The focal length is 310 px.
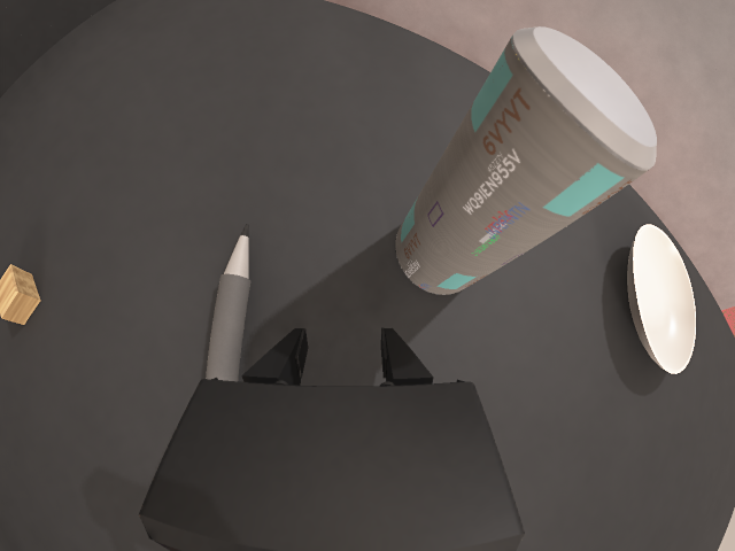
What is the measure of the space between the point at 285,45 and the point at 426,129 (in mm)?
157

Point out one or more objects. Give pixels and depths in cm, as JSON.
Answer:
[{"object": "marker", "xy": [230, 315], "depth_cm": 13.5}, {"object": "can", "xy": [525, 161], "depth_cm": 6.7}, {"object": "block", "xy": [23, 293], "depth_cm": 10.8}, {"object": "bowl", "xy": [662, 299], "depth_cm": 20.7}]

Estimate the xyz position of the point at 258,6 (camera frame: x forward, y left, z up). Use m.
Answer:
(0.243, 0.125, 0.309)

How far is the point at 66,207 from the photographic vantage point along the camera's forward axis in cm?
14.7

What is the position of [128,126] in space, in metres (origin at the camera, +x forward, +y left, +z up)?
(0.173, 0.190, 0.118)

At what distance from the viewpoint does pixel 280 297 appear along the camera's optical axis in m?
0.16

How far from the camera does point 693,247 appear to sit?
44.2 cm

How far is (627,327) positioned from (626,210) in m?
0.13

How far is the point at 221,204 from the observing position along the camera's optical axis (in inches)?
6.58

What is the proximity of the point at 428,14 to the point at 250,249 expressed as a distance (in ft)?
1.93

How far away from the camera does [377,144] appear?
0.649ft

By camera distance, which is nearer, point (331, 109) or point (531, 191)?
point (531, 191)

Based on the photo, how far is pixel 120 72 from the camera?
7.46 inches

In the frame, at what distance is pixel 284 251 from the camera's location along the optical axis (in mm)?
165

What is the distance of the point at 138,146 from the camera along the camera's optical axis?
170 mm

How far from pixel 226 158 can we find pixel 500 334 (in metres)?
0.20

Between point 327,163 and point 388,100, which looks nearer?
point 327,163

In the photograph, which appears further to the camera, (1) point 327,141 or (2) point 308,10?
(2) point 308,10
